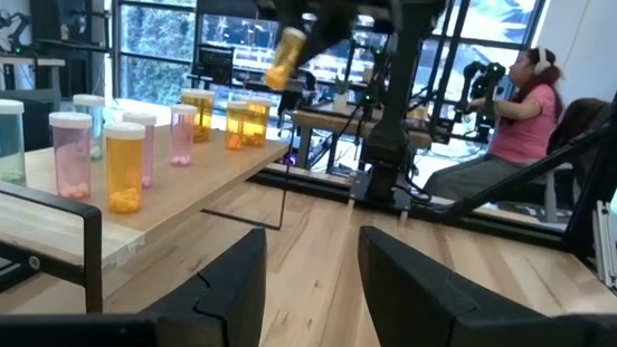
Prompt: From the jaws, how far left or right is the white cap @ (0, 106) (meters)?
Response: 0.214 meters left, roughly.

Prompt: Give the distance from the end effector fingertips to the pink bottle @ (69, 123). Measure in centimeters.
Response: 21.9 centimeters.

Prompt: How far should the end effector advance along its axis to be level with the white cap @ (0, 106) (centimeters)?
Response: 16.7 centimeters in the pointing direction.

